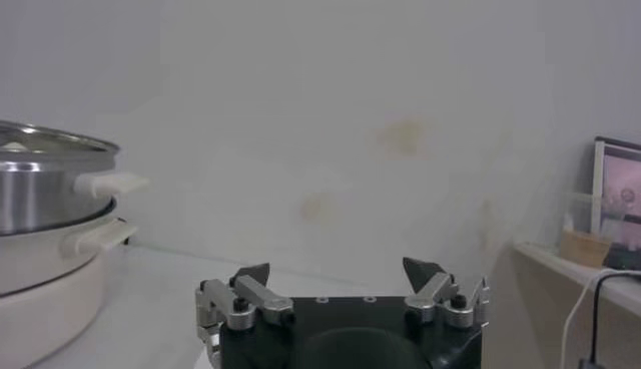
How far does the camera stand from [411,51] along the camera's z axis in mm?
613

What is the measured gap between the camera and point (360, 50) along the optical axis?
0.61 m

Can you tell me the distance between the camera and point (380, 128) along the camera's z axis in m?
0.64

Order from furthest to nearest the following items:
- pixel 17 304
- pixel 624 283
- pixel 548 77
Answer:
pixel 548 77 > pixel 624 283 > pixel 17 304

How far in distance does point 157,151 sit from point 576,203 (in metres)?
0.81

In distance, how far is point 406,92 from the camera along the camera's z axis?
2.049 ft

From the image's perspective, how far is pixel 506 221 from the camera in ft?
2.20

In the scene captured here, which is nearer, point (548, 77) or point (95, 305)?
point (95, 305)

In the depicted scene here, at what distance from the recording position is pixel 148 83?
633 mm

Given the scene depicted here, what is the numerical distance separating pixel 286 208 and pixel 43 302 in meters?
0.40

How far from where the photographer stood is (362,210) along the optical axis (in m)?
0.66

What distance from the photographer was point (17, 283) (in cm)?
29.8

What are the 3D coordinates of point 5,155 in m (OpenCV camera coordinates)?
(-0.263, -0.029, 0.270)

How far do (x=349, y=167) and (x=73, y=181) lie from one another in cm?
44.2

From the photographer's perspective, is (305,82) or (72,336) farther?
(305,82)

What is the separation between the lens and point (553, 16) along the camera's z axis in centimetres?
60.9

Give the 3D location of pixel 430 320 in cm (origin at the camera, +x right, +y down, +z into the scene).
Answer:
(5.0, 6.0, 15.2)

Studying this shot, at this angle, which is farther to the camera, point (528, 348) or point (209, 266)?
point (528, 348)

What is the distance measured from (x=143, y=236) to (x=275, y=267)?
0.899ft

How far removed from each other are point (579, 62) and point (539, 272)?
42.0 cm

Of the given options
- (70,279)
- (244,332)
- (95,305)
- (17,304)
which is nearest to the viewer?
(244,332)

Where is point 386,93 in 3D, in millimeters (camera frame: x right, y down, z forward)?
(119, -183, 624)

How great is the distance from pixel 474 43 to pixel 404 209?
0.34m
